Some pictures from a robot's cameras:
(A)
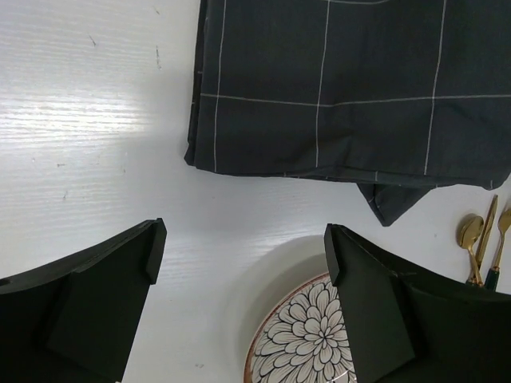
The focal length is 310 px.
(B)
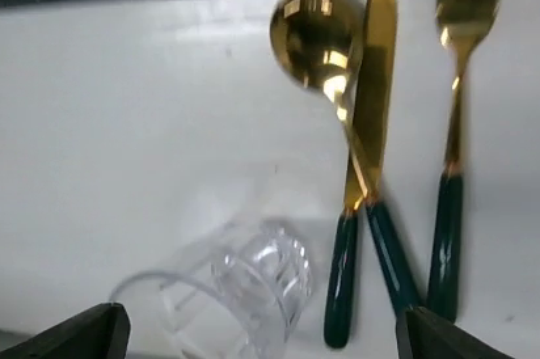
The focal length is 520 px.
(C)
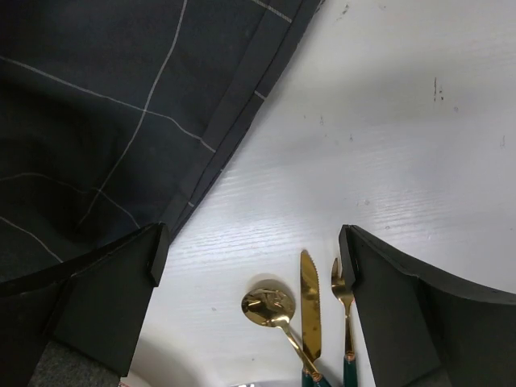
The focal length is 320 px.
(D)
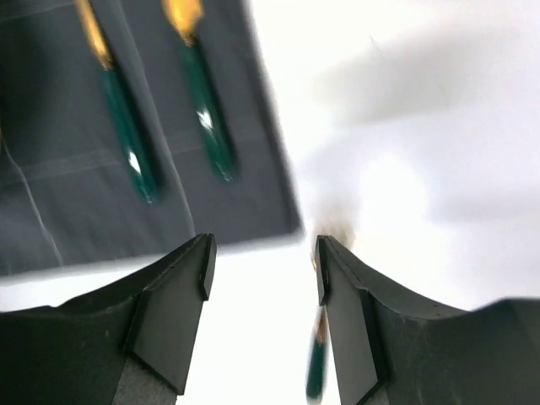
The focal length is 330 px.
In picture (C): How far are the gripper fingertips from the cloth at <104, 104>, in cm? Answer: about 13.7 centimetres
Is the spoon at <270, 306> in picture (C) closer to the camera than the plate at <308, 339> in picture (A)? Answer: yes
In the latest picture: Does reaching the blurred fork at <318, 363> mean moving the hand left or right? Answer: right
